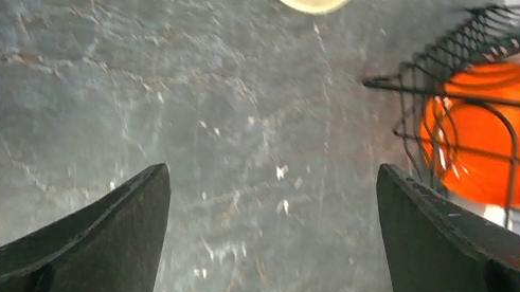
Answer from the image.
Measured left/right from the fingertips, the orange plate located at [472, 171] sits 7.8 in right.
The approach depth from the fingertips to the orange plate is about 6.7 in.
